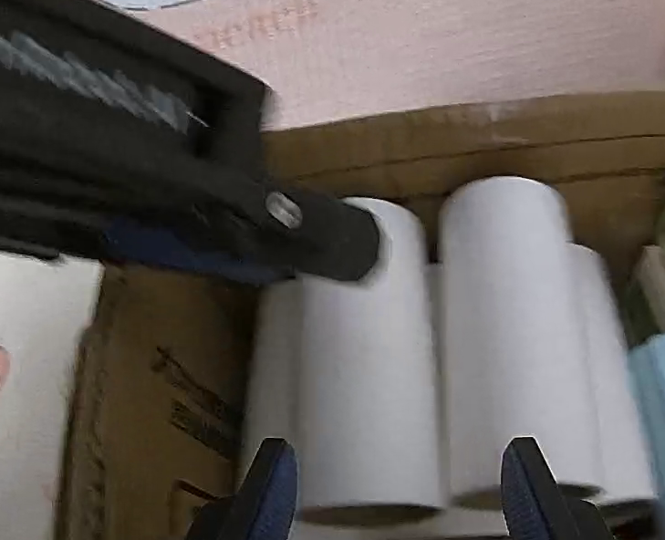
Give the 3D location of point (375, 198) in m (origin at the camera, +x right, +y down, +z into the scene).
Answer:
(0.014, -0.024, 0.183)

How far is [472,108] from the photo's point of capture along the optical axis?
0.17 m

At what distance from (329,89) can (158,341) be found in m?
0.38

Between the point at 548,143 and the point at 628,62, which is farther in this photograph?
the point at 628,62

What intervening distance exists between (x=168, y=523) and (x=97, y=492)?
1.14 inches

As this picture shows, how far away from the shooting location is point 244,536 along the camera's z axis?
0.269 ft

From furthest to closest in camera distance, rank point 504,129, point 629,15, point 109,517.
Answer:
point 629,15 → point 504,129 → point 109,517

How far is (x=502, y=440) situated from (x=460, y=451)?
0.041ft

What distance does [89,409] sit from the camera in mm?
128

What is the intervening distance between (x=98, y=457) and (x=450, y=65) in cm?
43.8

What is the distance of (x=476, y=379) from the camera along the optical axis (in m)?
0.15

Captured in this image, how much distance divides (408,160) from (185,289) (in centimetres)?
8.6

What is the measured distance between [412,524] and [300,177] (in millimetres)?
115

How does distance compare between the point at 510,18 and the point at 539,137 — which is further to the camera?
the point at 510,18

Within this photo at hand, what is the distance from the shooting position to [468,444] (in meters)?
0.14

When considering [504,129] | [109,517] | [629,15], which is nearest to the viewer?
[109,517]

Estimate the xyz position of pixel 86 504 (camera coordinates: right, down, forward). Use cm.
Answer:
(-5.9, 5.4, 11.4)

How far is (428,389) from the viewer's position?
0.507 ft

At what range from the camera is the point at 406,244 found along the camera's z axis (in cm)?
17.8

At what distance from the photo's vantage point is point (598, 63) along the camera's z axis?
16.74 inches

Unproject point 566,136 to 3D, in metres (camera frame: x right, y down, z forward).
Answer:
(0.077, -0.045, 0.170)

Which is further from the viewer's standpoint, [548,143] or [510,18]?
[510,18]

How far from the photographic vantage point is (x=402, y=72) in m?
0.47
